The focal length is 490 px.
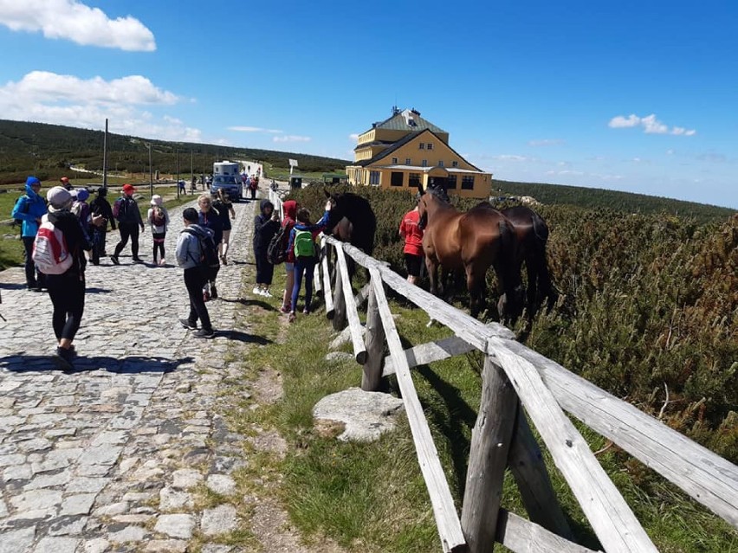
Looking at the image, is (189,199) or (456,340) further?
(189,199)

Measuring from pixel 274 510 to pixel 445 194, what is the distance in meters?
7.56

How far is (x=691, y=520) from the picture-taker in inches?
126

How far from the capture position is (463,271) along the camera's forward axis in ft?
27.7

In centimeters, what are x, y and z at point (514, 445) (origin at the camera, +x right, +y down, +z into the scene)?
(73, 85, 249)

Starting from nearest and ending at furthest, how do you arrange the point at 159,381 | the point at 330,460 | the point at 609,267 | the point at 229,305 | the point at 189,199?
the point at 330,460 < the point at 159,381 < the point at 609,267 < the point at 229,305 < the point at 189,199

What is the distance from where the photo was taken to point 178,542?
3.14 m

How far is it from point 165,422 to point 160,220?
29.5 feet

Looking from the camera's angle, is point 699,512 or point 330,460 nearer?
point 699,512

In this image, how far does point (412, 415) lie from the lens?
3.46 m

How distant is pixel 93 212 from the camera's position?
12586 mm

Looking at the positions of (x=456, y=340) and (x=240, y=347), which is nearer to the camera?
(x=456, y=340)

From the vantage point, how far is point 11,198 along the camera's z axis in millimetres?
31344

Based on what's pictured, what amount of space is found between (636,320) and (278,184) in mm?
53937

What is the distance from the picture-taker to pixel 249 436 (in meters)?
4.56

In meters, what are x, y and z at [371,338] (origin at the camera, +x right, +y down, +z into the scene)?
(0.02, 0.61, 4.83)

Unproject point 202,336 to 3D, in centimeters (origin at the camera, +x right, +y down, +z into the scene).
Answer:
(-251, 90, 739)

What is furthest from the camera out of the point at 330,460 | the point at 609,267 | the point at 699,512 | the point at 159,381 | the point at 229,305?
the point at 229,305

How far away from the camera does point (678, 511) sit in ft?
10.8

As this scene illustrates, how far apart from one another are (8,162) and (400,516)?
83.8m

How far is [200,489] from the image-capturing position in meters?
3.71

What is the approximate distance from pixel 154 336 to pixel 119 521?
433cm

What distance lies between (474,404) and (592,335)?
1265 millimetres
